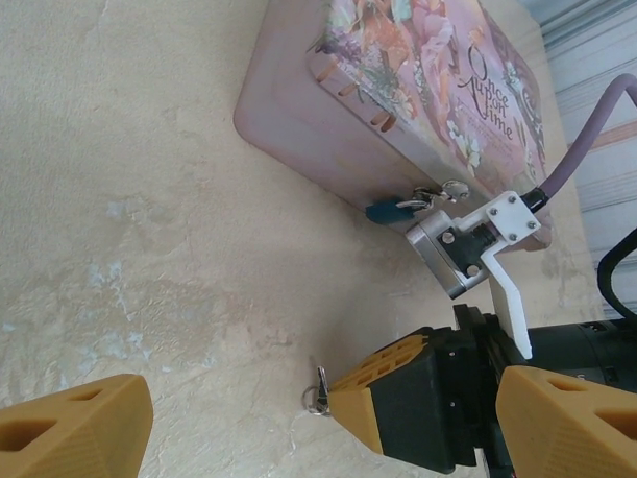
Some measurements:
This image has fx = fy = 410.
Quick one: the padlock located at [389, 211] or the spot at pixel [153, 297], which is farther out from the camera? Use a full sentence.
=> Of the spot at pixel [153, 297] and the padlock located at [389, 211], the more remote from the camera is the padlock located at [389, 211].
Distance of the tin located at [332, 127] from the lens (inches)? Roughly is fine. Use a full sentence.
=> Looking through the camera, the tin located at [332, 127] is about 9 inches away.
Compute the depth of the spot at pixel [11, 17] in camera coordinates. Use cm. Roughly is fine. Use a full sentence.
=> From the viewpoint of this photo, the spot at pixel [11, 17] is 18 centimetres away.
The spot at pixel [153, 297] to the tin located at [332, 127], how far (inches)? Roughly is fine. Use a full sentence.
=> Between the spot at pixel [153, 297] and the tin located at [332, 127], the distance is 5 inches.
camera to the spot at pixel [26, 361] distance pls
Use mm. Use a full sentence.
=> In camera coordinates, the spot at pixel [26, 361] has a depth of 155 millimetres.
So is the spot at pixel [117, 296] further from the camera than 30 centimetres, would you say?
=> nope
